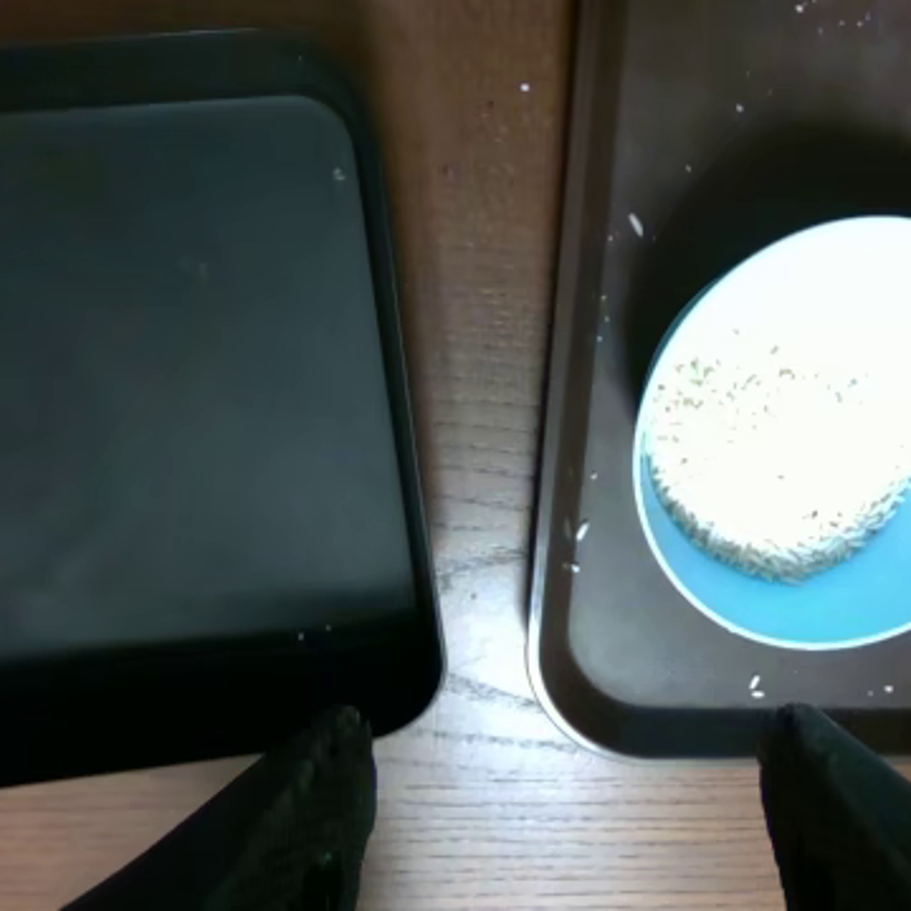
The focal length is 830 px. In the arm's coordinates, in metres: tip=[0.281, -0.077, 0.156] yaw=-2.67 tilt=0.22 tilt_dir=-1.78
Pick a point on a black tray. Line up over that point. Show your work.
Black tray: pixel (89, 547)
Going straight down, the gripper lands at: (484, 411)
Gap right in the picture ≈ -0.121 m
Gap up in the picture ≈ -0.039 m
Picture right, in the arm's axes = (cos(yaw), sin(yaw)) = (cos(-2.67), sin(-2.67)) = (-0.891, -0.454)
Picture up, in the arm's axes = (-sin(yaw), cos(yaw)) = (0.454, -0.891)
Move = gap right × picture right + gap up × picture up = -0.121 × (-0.891, -0.454) + (-0.039) × (0.454, -0.891) = (0.090, 0.090) m
Goal = tip + move = (0.281, -0.077) + (0.090, 0.090) = (0.371, 0.013) m
Distance to move = √(0.090² + 0.090²) = 0.127 m
Lined up to begin with (within 0.02 m)? 0.127 ≥ 0.02, so no
